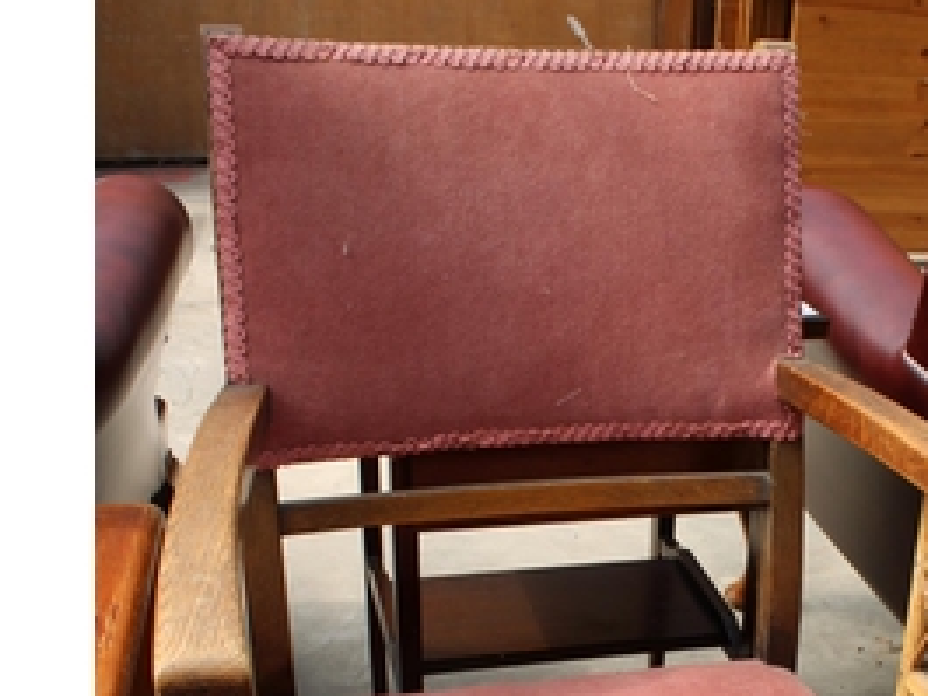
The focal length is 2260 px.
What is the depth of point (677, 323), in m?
1.929
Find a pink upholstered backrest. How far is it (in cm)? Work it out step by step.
Pixel: (506, 246)
Opposite edges: (218, 232), (800, 253)
Size in the image = sqrt((800 - 218)^2 + (253 - 232)^2) = 582 px
Actual size: about 48.2 cm
Depth = focal length * actual size / size in the image = 2260 * 48.2 / 582 = 187.2 cm
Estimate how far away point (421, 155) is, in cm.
182.7
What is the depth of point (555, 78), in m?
1.865
